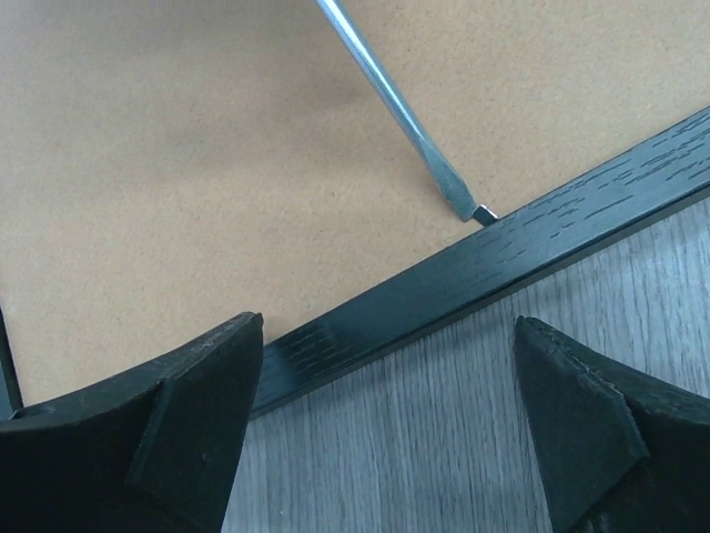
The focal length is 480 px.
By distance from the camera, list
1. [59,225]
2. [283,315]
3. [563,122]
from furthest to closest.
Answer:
[59,225], [283,315], [563,122]

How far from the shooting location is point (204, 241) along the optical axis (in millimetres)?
185

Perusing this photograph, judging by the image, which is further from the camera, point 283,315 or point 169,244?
point 169,244

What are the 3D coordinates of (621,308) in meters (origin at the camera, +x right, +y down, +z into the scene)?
(0.081, 0.013, 0.138)

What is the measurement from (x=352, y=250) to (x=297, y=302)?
1.03 inches

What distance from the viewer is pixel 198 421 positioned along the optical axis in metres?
0.10

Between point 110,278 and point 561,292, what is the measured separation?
17.5 cm

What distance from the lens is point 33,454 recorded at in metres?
0.06

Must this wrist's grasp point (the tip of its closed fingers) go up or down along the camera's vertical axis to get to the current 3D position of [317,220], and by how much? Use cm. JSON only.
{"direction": "up", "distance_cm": 3.5}

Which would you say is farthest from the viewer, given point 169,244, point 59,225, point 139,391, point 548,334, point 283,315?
point 59,225

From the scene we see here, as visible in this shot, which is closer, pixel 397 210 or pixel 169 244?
pixel 397 210

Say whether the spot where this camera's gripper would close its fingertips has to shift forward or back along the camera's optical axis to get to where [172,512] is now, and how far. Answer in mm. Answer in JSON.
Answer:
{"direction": "back", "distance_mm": 57}

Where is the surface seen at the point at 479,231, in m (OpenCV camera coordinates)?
(0.038, -0.011, 0.143)

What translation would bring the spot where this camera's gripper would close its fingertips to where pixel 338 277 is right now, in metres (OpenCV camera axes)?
(-0.016, -0.015, 0.011)

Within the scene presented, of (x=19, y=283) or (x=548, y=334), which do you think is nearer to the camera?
(x=548, y=334)

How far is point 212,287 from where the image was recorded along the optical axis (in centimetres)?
18.1

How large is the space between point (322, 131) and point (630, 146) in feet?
0.33

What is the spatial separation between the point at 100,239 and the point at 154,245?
0.03 meters

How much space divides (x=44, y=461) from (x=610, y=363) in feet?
0.32

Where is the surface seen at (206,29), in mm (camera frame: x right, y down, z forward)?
(-59, -95, 198)

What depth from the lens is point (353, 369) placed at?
0.17 metres

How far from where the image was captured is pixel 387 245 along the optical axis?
15.5 centimetres

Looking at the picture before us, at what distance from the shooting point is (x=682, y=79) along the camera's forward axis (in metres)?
0.13

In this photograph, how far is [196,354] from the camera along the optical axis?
0.11 meters

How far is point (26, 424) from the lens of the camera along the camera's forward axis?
0.07 m

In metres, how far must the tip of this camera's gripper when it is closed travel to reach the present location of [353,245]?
0.03
